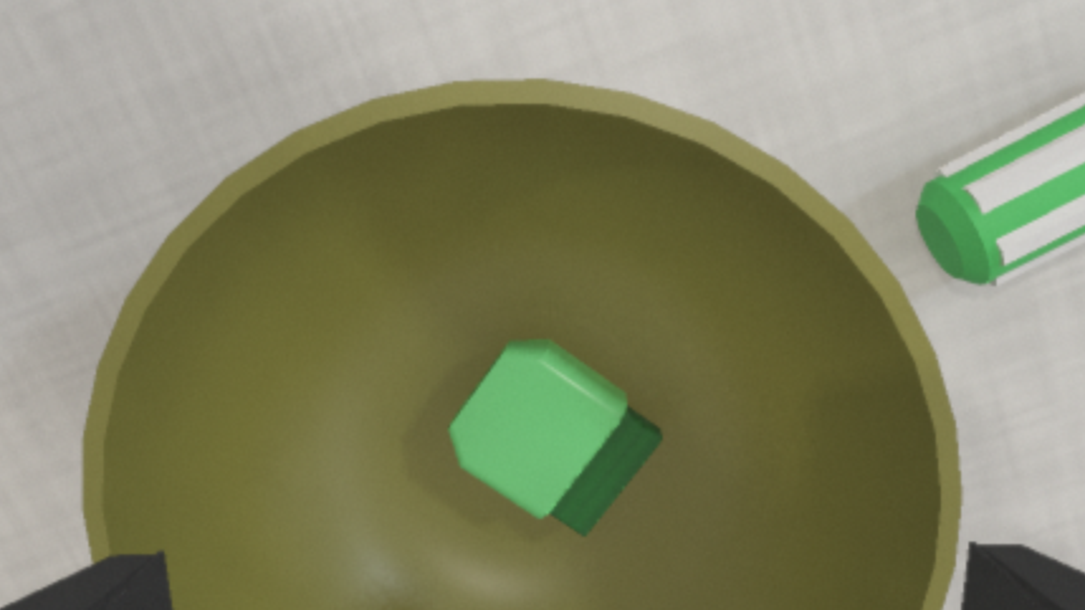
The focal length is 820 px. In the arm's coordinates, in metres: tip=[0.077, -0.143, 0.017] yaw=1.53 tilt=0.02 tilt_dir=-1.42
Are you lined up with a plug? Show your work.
Plug: pixel (552, 434)
Going straight down, the gripper lands at: (573, 423)
Gap right in the image ≈ -0.004 m
Gap up in the image ≈ -0.002 m
Image right, in the arm's axes = (cos(yaw), sin(yaw)) = (cos(1.53), sin(1.53)) = (0.041, 0.999)
Image up, in the arm's axes = (-sin(yaw), cos(yaw)) = (-0.999, 0.041)
Move = gap right · image right + gap up · image up = -0.004 · (0.041, 0.999) + (-0.002) · (-0.999, 0.041) = (0.002, -0.004) m
Target = tip + move = (0.077, -0.143) + (0.002, -0.004) = (0.079, -0.147) m
Distance to move = √(0.002² + (-0.004)²) = 0.004 m
Lined up (within 0.02 m)? 0.004 < 0.02, so yes
